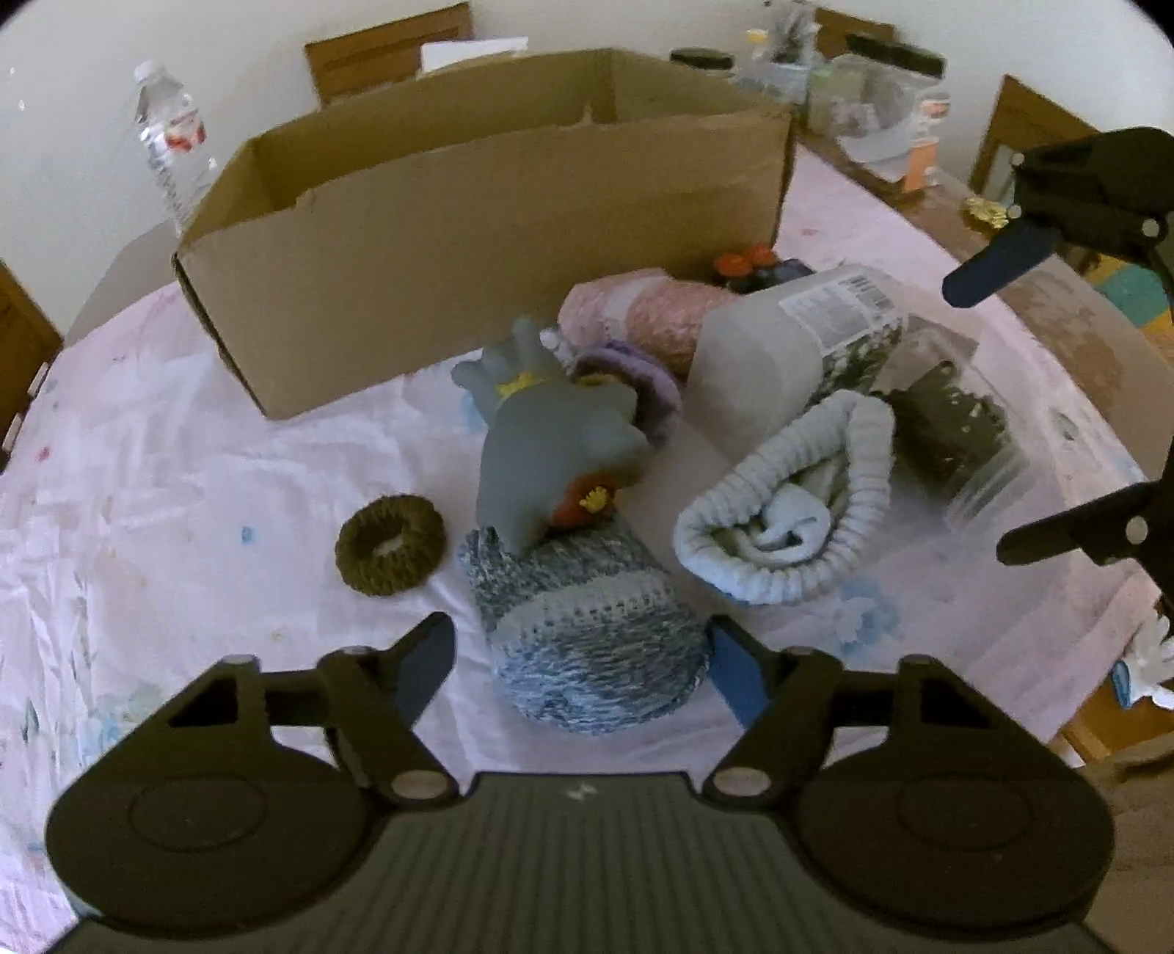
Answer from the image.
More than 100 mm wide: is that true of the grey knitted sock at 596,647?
No.

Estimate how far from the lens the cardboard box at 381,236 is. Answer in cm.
19.2 cm from the camera.

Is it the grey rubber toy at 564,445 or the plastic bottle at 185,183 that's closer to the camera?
The grey rubber toy is in front.

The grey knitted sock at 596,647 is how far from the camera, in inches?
Roughly 5.1 in.

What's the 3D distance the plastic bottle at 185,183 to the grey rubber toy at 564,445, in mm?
Roughly 509 mm in a straight line.

